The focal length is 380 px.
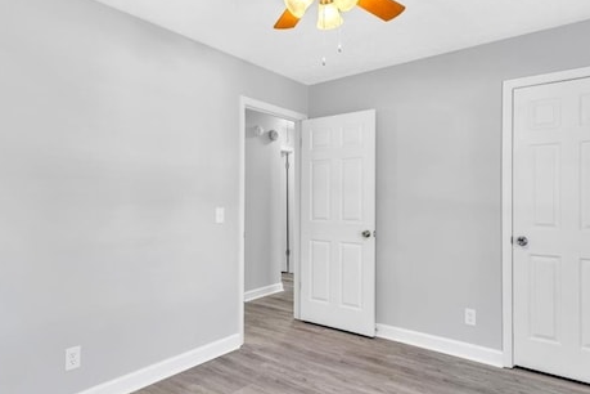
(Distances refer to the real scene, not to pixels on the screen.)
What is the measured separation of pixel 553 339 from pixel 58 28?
3.72 metres

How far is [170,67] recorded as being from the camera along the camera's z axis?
9.08 feet

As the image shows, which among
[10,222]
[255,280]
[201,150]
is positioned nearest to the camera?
[10,222]

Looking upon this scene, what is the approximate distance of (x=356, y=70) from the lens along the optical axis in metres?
3.53

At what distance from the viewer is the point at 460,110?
304 cm

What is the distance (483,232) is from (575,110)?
3.40 ft

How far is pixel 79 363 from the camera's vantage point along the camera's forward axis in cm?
227

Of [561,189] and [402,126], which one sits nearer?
[561,189]

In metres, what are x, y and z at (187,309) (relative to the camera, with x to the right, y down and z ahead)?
(-0.80, 0.84, 2.87)

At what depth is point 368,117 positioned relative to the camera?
3435mm

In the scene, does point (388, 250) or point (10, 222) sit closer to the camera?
point (10, 222)

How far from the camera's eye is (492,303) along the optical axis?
9.42 feet

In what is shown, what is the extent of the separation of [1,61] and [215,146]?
1407 mm

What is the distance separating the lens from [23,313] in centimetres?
206

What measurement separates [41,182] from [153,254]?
819 mm

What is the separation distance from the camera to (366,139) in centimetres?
344

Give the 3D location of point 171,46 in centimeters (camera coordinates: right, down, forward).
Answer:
(-89, -108, 278)

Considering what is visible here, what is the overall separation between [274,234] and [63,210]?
3.09 metres

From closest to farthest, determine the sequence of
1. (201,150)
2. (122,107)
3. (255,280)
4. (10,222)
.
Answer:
(10,222) < (122,107) < (201,150) < (255,280)

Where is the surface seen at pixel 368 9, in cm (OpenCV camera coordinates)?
(35, -89, 181)

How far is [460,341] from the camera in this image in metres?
3.01

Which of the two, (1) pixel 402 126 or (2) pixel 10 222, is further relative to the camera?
(1) pixel 402 126

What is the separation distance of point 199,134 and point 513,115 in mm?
2357
